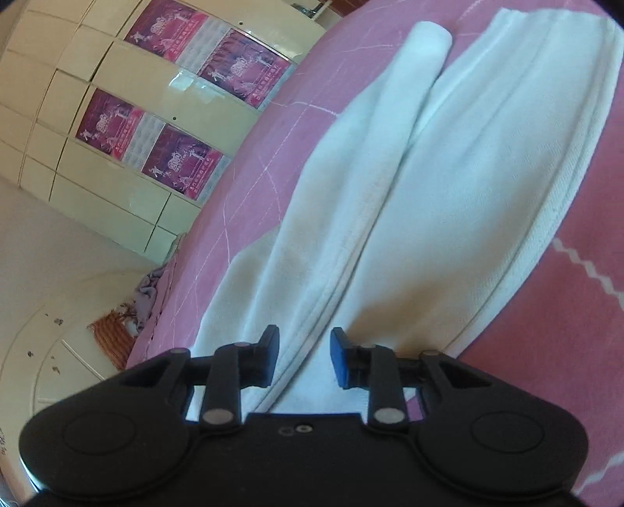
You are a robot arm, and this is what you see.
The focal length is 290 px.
### So how far is the pink posters seen at <183, 129> from pixel <233, 121>?
1.1 feet or so.

### Is the pink posters seen at <183, 129> further back in the scene than pixel <383, 47>? Yes or no?
yes

### Which of the cream wardrobe doors seen at <78, 171> and pixel <314, 109> is at the front, depth-wise?
The nearer one is pixel <314, 109>.

### Which is nearest the camera out of pixel <457, 325> and pixel <126, 213>?
Pixel <457, 325>.

### Next: pixel <146, 149> or pixel <540, 177>, which is closer to the camera?
That would be pixel <540, 177>.

### Roughly how far is pixel <126, 213> from the cream wardrobe doors seen at <78, 171> in the actual scene?
It comes to 1.7 feet.

### I need the actual distance from pixel <540, 177> to pixel <383, 47>, not the on-screen one.
Straight line: 1.3 feet.

